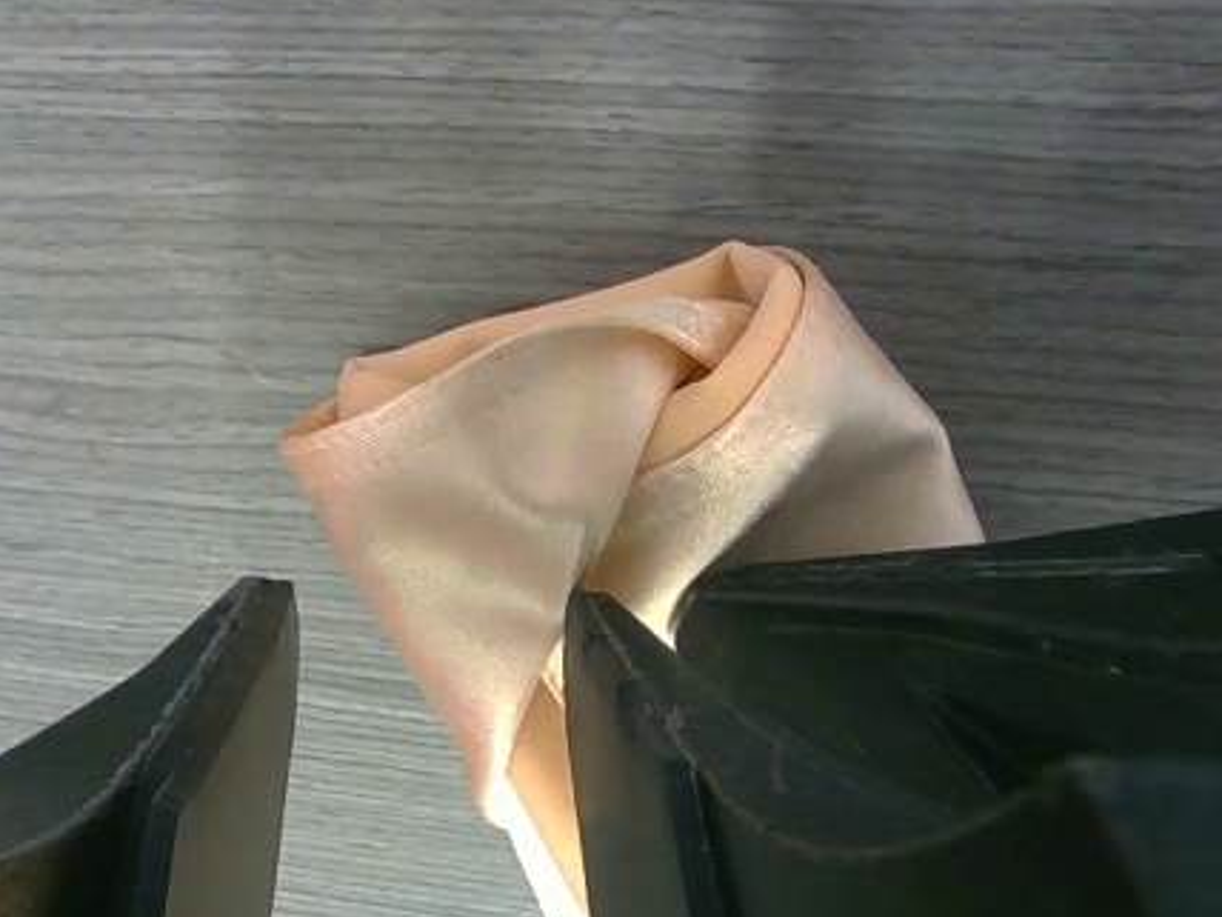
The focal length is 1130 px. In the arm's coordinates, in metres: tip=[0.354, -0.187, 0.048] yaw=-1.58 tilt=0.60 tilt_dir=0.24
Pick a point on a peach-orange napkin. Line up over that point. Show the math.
Peach-orange napkin: at (686, 418)
Spot straight below the gripper: (426, 617)
Error right in the image ≈ 0.032 m
Error up in the image ≈ 0.029 m
Image right, in the arm's axes = (cos(yaw), sin(yaw)) = (cos(-1.58), sin(-1.58)) = (-0.009, -1.000)
Image up, in the arm's axes = (-sin(yaw), cos(yaw)) = (1.000, -0.009)
Move = error right · image right + error up · image up = 0.032 · (-0.009, -1.000) + 0.029 · (1.000, -0.009) = (0.029, -0.032) m
Target = tip + move = (0.354, -0.187) + (0.029, -0.032) = (0.383, -0.219) m
Length of the move = √(0.029² + (-0.032)²) = 0.043 m
Lined up before the move (within 0.02 m)? 0.043 ≥ 0.02, so no
